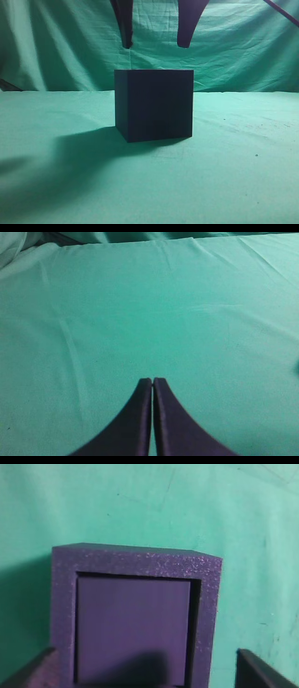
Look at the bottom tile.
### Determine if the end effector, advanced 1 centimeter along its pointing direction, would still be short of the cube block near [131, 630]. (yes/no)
yes

